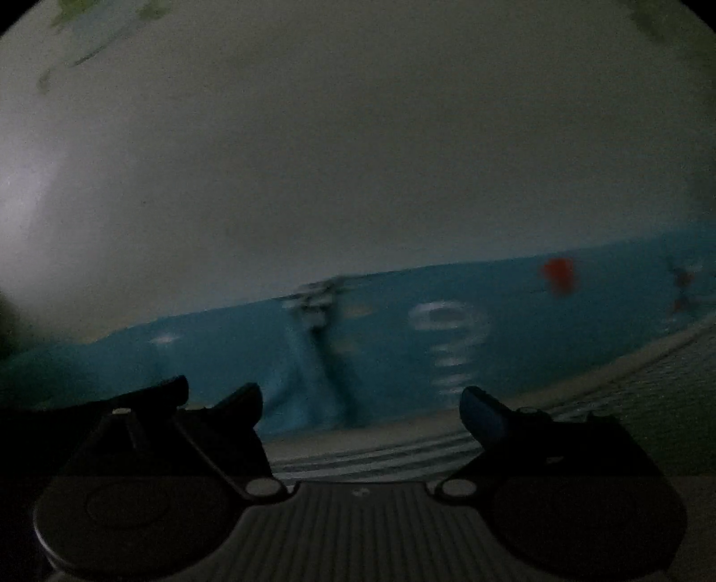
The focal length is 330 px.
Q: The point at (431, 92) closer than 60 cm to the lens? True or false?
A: true
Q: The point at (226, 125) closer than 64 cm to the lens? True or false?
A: true
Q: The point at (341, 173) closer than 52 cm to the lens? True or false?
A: true
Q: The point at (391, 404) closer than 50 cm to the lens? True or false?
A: true
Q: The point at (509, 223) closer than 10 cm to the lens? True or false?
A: false
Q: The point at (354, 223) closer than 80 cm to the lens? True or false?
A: true
